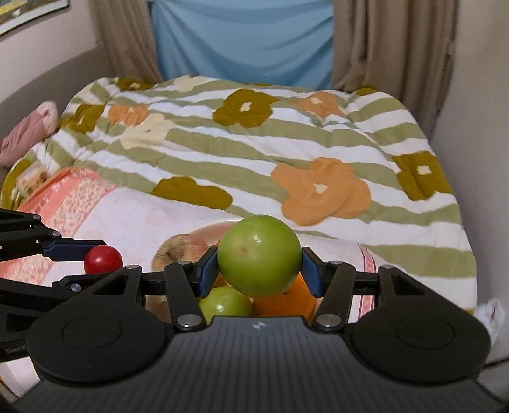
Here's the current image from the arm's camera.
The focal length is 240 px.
(1) How wide is the green apple at (258, 254) from the gripper's point of view?
Solution: 1.8 inches
(2) For the red fruit and the green apple at (258, 254), which is farther from the camera?
Solution: the red fruit
